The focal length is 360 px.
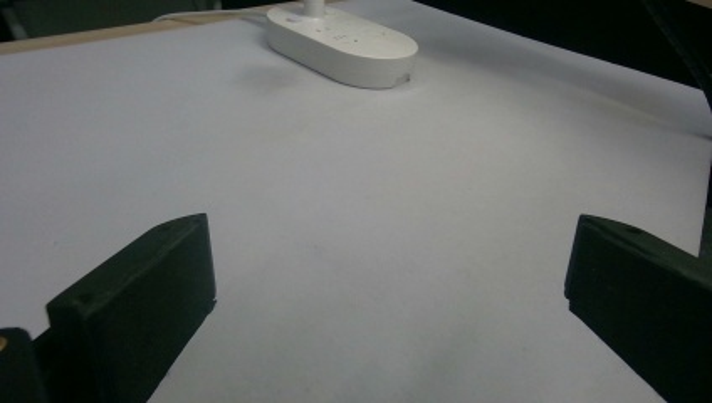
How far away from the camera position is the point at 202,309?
84 millimetres

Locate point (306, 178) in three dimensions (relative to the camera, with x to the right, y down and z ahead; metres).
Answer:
(-0.031, -0.014, 0.234)

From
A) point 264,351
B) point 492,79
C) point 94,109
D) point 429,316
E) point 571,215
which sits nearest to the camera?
point 264,351

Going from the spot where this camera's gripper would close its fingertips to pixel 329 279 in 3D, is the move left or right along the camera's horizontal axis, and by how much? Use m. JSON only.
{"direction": "left", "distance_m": 0.023}

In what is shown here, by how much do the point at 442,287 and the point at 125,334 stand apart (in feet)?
0.487

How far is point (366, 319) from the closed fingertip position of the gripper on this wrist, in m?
0.071

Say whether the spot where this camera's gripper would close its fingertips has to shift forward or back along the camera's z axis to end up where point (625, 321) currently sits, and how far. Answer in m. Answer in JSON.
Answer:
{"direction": "back", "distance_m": 0.038}

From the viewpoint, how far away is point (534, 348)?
16.4 cm

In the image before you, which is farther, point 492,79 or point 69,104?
point 492,79

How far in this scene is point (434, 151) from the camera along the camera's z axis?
275 millimetres

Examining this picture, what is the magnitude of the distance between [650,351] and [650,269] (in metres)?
0.016

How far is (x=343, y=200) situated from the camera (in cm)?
22.3

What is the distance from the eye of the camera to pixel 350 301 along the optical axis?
0.560ft

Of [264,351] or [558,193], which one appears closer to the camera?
[264,351]

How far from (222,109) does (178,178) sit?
88 millimetres

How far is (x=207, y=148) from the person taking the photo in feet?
0.807

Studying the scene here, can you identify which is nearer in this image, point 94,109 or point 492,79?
point 94,109

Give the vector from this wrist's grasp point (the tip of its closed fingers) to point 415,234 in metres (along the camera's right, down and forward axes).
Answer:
(0.024, 0.012, 0.095)

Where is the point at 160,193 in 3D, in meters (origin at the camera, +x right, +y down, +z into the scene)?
(-0.112, -0.004, 0.209)

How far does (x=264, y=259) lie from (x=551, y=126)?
0.934ft

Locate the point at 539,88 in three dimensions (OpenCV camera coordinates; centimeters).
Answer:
(20.2, -12.2, 39.3)

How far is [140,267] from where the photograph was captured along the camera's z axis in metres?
0.065

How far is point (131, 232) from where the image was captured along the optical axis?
186 mm

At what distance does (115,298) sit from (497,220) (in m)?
0.210

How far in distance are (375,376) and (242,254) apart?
0.286 feet

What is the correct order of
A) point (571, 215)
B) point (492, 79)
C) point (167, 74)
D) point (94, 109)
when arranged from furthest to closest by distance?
point (492, 79)
point (167, 74)
point (94, 109)
point (571, 215)

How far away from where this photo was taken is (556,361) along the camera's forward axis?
0.524 feet
